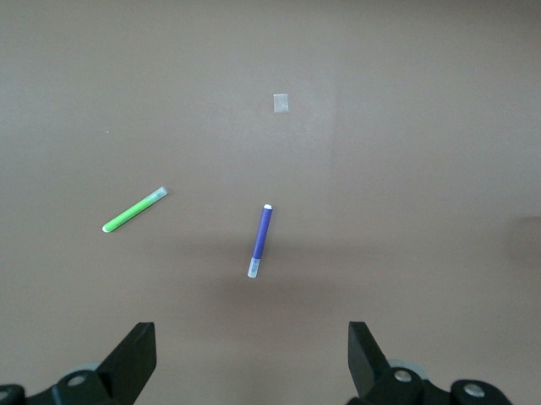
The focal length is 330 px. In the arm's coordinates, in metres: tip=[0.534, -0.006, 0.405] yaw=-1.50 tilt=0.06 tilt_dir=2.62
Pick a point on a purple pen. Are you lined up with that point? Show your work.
Purple pen: pixel (267, 208)
Spot straight below the gripper: (275, 209)
Offset right in the image ≈ -0.013 m
Offset up in the image ≈ 0.001 m
Image right, in the arm's axes = (cos(yaw), sin(yaw)) = (cos(-1.50), sin(-1.50)) = (0.071, -0.997)
Image up, in the arm's axes = (-sin(yaw), cos(yaw)) = (0.997, 0.071)
Move = offset right * image right + offset up * image up = -0.013 * (0.071, -0.997) + 0.001 * (0.997, 0.071) = (0.000, 0.013) m
Goal = tip + move = (0.534, -0.006) + (0.000, 0.013) = (0.534, 0.007) m
Length of the move = sqrt(0.000^2 + 0.013^2) = 0.013 m
Lined up (within 0.02 m)? 0.013 < 0.02, so yes
